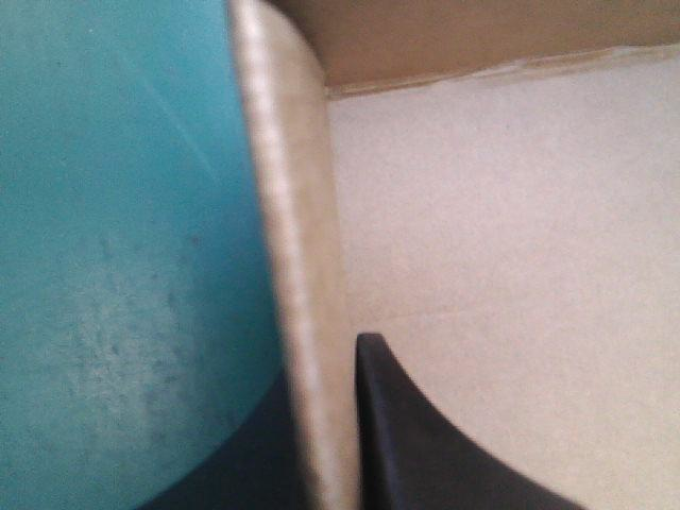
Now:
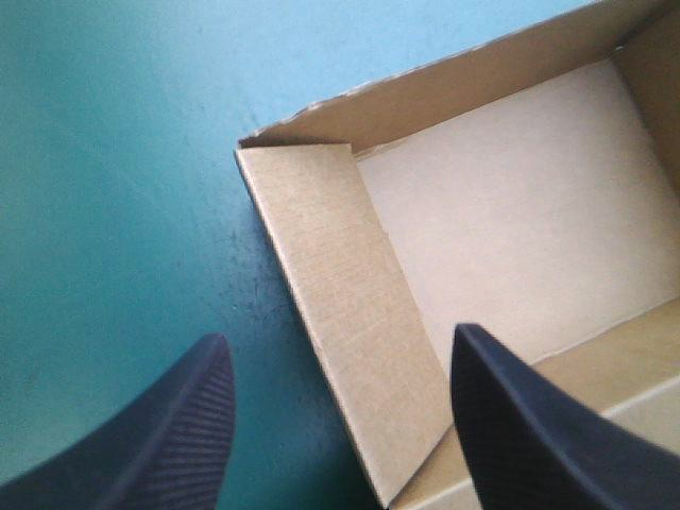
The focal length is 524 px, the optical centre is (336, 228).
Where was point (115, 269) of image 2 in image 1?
[41, 217]
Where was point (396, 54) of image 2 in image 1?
out of view
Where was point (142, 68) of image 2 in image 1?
out of view
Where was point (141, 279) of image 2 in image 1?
[92, 248]
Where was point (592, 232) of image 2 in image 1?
out of view
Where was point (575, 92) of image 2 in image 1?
out of view
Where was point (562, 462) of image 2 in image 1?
on the gripper
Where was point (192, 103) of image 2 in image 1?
out of view
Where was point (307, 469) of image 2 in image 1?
out of view
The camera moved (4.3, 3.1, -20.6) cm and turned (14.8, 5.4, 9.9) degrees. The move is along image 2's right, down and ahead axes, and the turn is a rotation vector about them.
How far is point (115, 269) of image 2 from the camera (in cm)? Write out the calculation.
Same point in image 1: (41, 217)
Lens distortion: small
With the camera's turn undone = (41, 217) rotated by (-14.8, -5.4, -9.9) degrees = (-27, 420)
Shift in y = 420 − 269 = 151 px
Pixels from centre = 420 − 228 = 192 px
Depth = (focal length × move down − pixels from centre × move ahead) ÷ shift = (524 × 3.1 − 192 × (-20.6)) ÷ 151 = (1624.4 − (-3955.2)) ÷ 151 = 5579.6 ÷ 151 = 37.0 cm
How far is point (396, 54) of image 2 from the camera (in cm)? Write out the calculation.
Same point in image 1: out of view, so can't triangulate
Depth ≈ 40.1 cm
